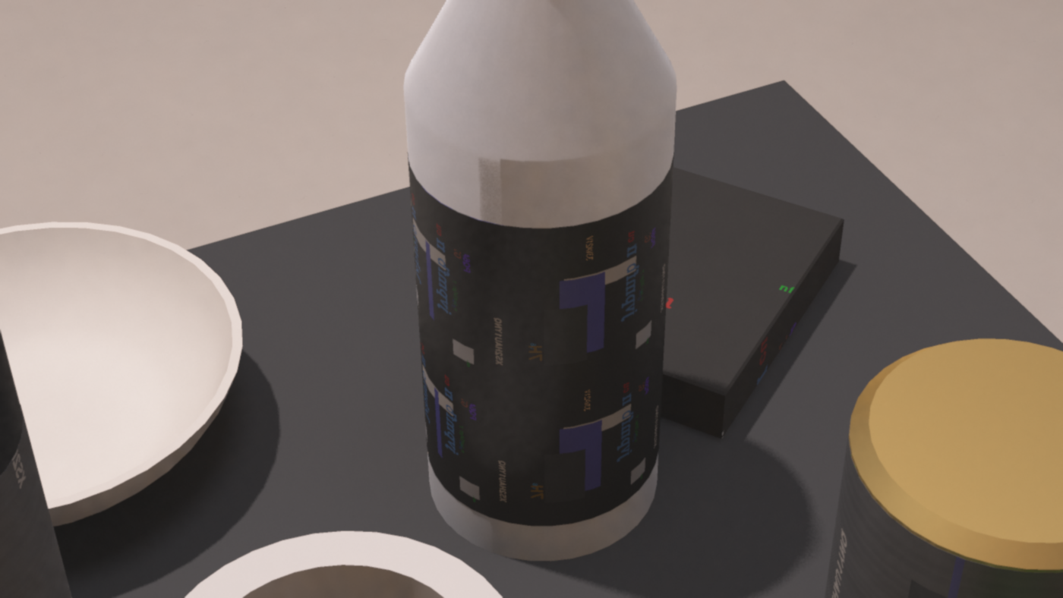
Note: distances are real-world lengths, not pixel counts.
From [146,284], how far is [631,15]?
0.730 ft

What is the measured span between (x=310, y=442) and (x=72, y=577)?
0.278 feet

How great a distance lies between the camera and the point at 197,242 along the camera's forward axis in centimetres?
171.6

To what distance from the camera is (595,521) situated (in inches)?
20.57

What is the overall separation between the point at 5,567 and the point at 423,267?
0.136 meters

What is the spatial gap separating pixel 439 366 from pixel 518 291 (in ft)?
0.154

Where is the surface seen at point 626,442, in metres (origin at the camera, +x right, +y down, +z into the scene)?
(0.027, 0.041, 0.509)

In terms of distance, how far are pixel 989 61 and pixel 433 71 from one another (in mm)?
1598

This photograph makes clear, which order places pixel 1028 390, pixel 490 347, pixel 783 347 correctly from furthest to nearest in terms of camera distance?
pixel 783 347 → pixel 490 347 → pixel 1028 390

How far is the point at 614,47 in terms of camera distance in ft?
1.432

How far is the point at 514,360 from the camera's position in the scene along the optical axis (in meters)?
0.478

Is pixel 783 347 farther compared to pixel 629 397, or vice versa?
pixel 783 347

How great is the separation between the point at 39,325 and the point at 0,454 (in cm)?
20.9

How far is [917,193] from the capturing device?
69.45 inches

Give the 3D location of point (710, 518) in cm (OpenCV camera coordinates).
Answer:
(5.4, 6.6, 54.1)

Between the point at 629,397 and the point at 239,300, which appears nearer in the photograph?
the point at 629,397

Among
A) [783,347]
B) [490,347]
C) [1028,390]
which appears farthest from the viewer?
[783,347]

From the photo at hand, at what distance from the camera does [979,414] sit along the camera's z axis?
1.364 feet

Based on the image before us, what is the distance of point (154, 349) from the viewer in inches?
23.11

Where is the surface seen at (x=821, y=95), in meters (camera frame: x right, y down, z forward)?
(0.304, -0.213, 1.896)

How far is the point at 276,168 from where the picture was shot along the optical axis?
1.807 meters

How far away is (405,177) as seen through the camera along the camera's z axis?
179.3 centimetres

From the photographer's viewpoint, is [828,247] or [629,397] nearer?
[629,397]
